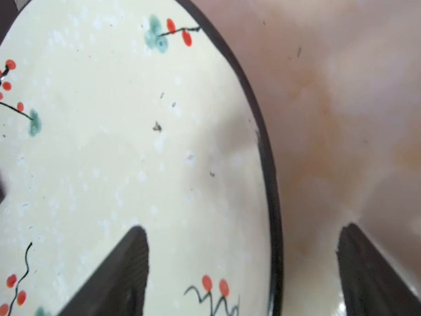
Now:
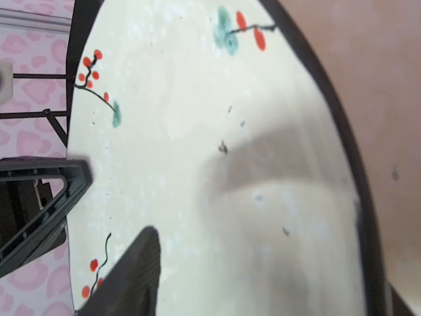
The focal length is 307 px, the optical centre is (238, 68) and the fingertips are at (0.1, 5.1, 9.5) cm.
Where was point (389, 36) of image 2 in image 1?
[229, 12]
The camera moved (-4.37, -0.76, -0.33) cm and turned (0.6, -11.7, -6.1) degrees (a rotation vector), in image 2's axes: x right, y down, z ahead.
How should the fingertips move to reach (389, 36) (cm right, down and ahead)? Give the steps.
In image 1: (229, 12)
Lens distortion: small
With the camera's turn undone = (229, 12) rotated by (-0.6, 11.7, 6.1) degrees = (298, 17)
Parallax in x = 298 - 389 = -91 px
Pixels from centre = 298 - 238 = 60 px
Depth = (focal length * move right - pixels from centre * move ahead) / parallax = (307 * (-4.37) - 60 * (-0.33)) / (-91) = (-1341.59 - (-19.8)) / (-91) = -1321.79 / (-91) = 14.5 cm
Right of the camera = (x - centre x) * depth / focal length = (389 - 238) * 14.5 / 307 = 7.1 cm
Down from the camera = (y - centre y) * depth / focal length = (36 - 68) * 14.5 / 307 = -1.5 cm
From the fingertips = (right, down, depth) - fingertips = (7.1, -1.5, 14.5) - (0.1, 5.1, 9.5) = (7.0, -6.6, 5.0) cm
Would the fingertips close on that exact spot? no
